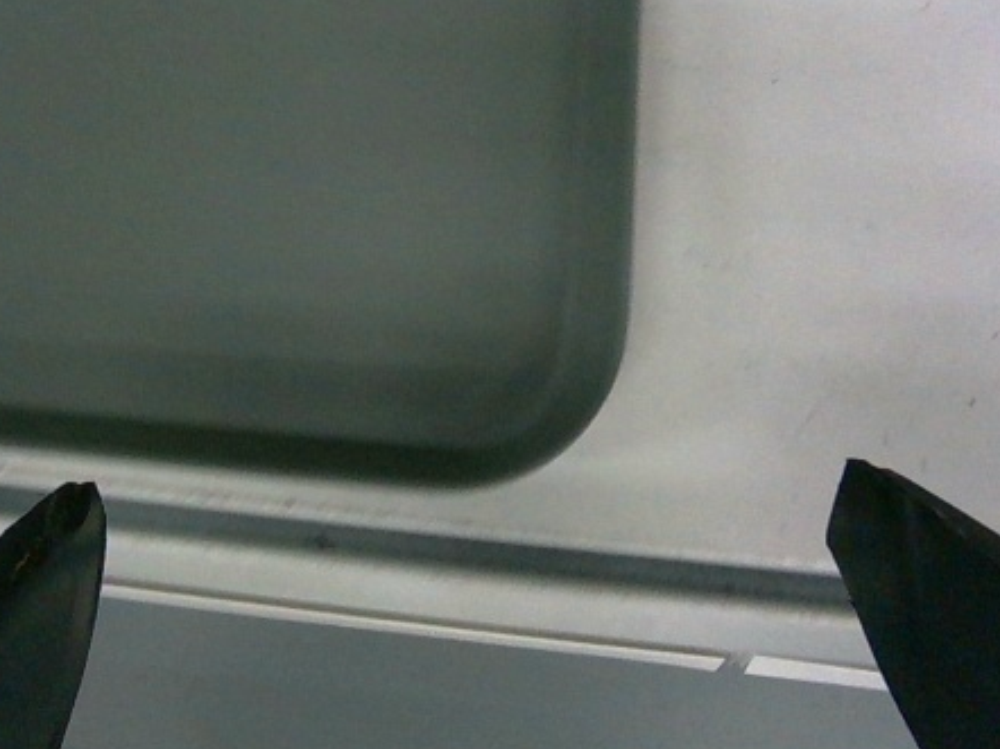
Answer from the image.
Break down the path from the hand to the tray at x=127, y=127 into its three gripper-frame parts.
left by 2.6 inches, up by 0.1 inches, forward by 4.6 inches
